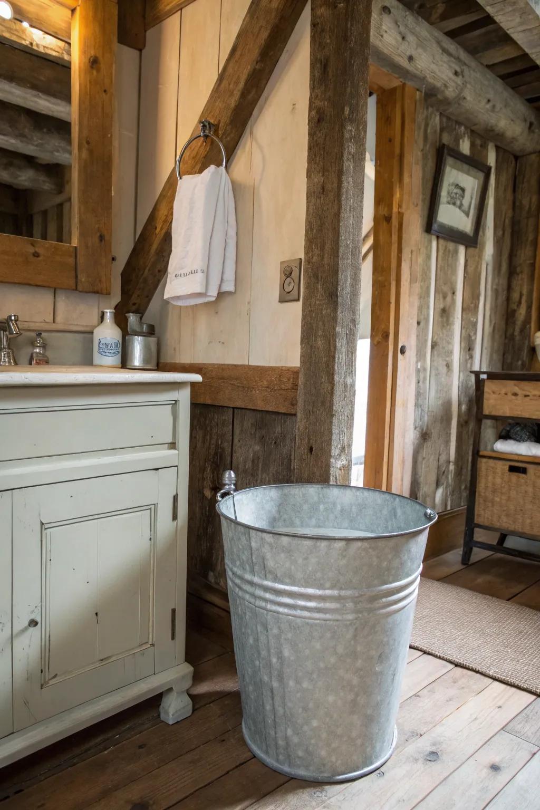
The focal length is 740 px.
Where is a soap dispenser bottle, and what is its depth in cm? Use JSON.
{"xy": [107, 341], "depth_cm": 186.7}
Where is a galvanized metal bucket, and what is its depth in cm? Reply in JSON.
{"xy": [321, 620], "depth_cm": 128.6}
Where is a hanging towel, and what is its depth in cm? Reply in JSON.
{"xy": [202, 239], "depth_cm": 172.4}
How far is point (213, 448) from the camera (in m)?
1.876
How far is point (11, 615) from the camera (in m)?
1.303
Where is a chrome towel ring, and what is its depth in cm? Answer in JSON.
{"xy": [203, 134], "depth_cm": 175.3}
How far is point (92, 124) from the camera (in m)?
1.861
